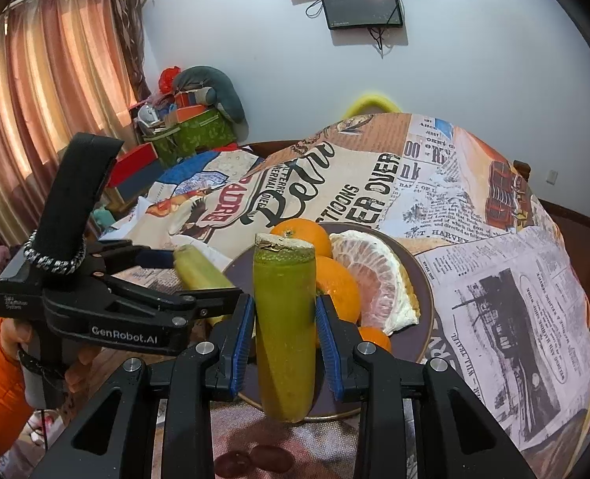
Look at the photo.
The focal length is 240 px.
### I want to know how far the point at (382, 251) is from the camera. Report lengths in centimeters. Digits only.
19.9

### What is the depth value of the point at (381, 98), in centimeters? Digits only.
112.1

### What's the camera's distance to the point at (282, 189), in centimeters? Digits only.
38.7

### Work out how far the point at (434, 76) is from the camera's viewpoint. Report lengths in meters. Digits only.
0.906

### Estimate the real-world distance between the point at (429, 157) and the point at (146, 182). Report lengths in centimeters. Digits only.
109.0

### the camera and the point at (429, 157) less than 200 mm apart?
Nope

